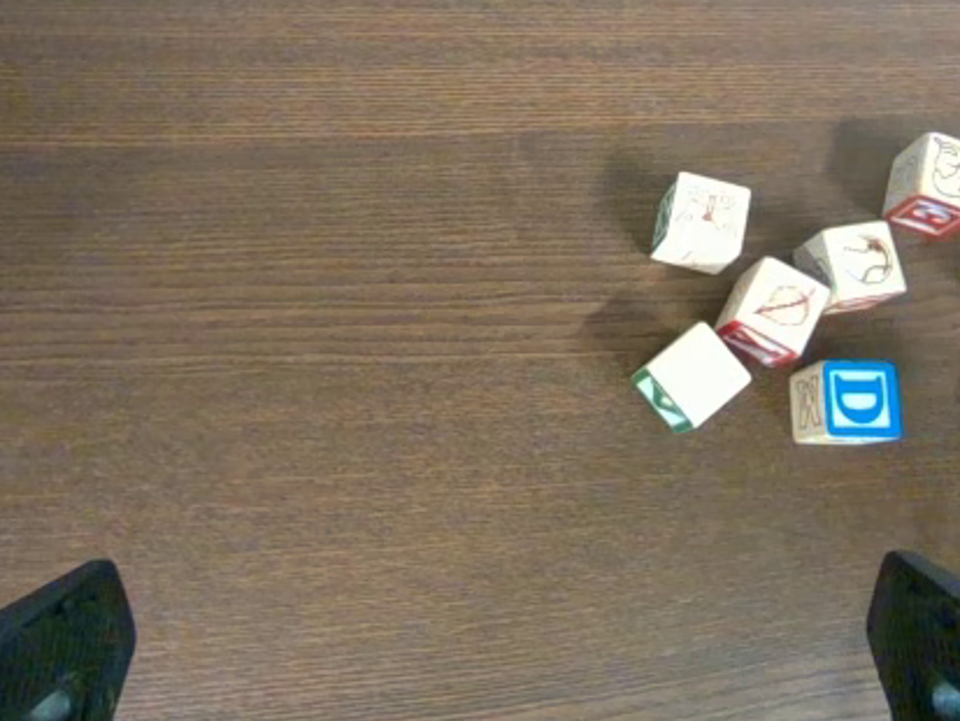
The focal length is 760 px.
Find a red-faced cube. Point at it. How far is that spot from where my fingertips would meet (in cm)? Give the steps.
Where the fingertips would meet: at (498, 599), depth ≈ 9.5 cm
Red-faced cube: at (940, 168), depth ≈ 31.6 cm
Forward = object depth − fingertip depth = 31.6 − 9.5 = 22.1 cm
Right of the fingertips ≈ 18.4 cm
Down from the fingertips ≈ -10.3 cm
Total distance = √(forward² + right² + down²) = √(22.1² + 18.4² + (-10.3)²) = 30.5 cm
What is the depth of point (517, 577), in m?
0.300
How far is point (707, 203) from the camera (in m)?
0.307
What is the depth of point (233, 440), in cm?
30.7
